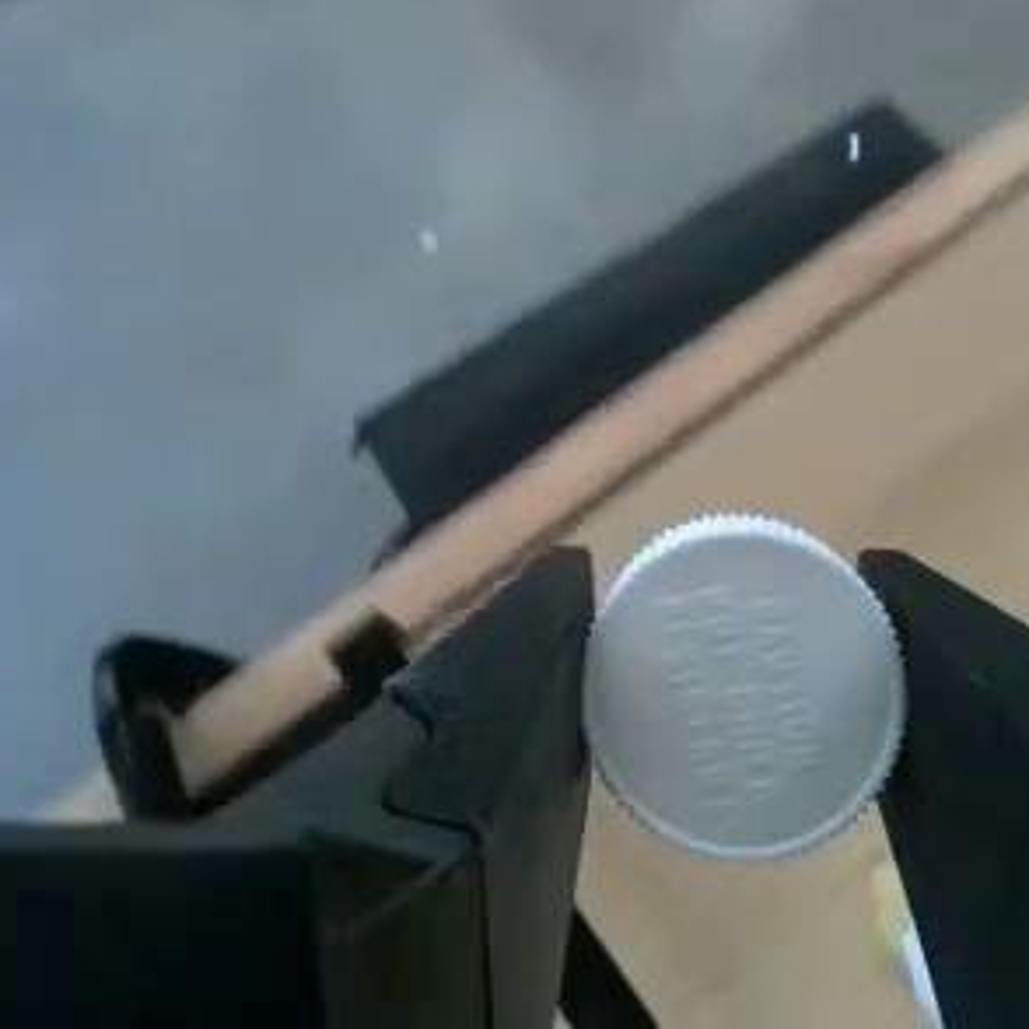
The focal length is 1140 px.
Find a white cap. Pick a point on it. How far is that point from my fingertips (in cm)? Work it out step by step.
Where the fingertips would meet: at (746, 608), depth ≈ 11.0 cm
White cap: at (747, 680), depth ≈ 8.9 cm
Ahead = object depth − fingertip depth = 8.9 − 11.0 = -2.1 cm
Right of the fingertips ≈ -0.2 cm
Down from the fingertips ≈ 0.2 cm
Total distance = √(ahead² + right² + down²) = √((-2.1)² + (-0.2)² + 0.2²) = 2.1 cm
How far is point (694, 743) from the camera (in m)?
0.09
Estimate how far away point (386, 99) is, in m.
1.44
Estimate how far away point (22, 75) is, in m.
1.49
